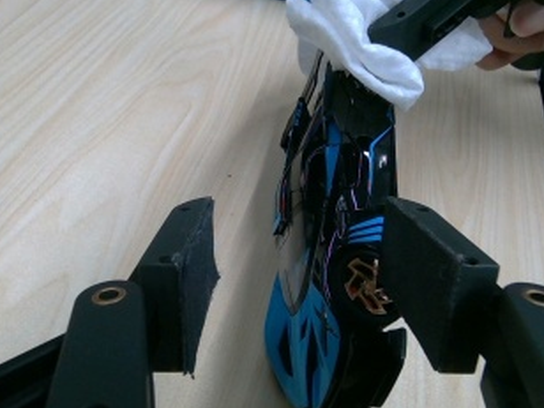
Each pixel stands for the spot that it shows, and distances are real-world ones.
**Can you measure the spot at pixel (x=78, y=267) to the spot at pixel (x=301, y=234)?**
Roughly 4in

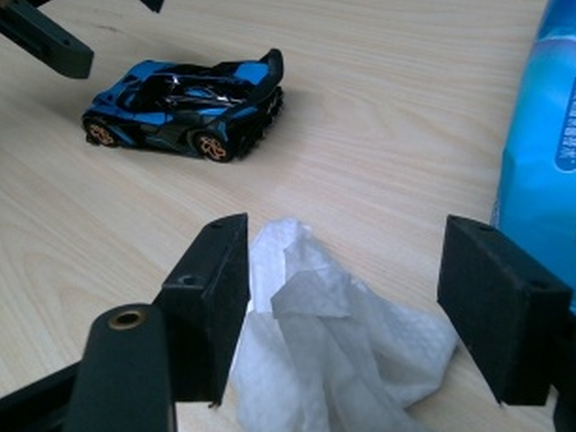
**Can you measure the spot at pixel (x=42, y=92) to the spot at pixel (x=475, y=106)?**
Roughly 14in

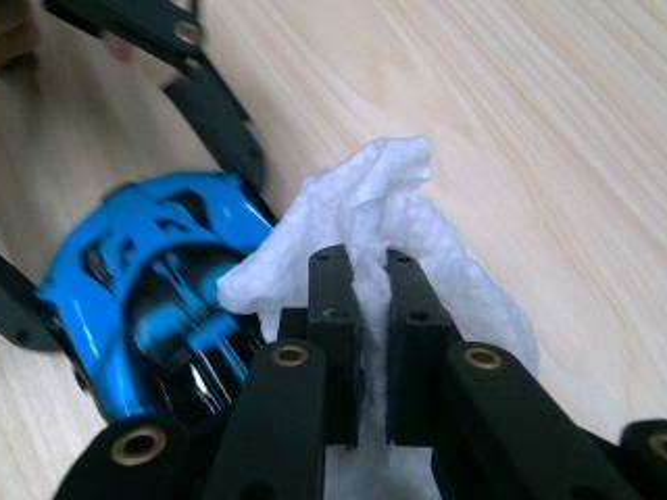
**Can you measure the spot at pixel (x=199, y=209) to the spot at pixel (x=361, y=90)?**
Roughly 3in

